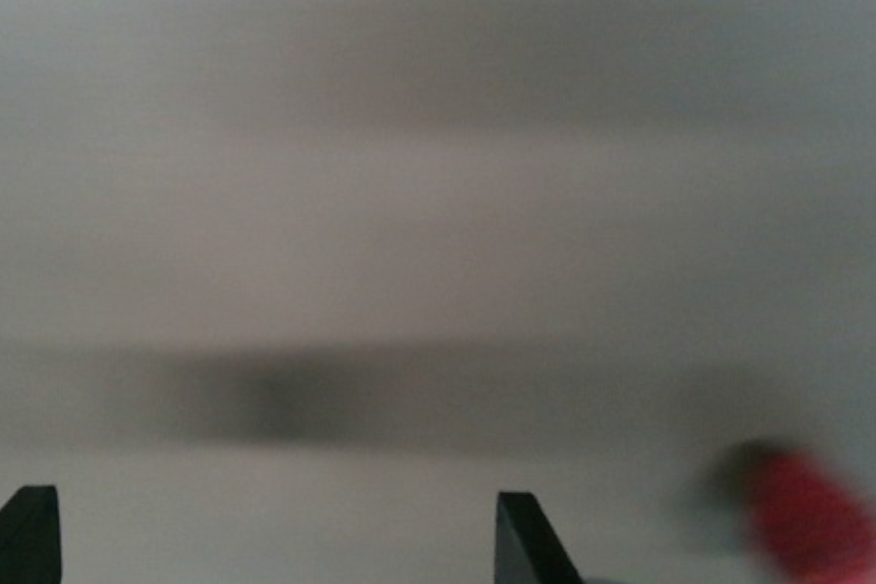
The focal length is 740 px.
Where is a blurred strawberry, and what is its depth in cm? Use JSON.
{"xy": [817, 527], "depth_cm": 17.8}
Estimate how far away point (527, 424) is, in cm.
19.8
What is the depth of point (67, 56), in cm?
16.8
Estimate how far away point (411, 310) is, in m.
0.19
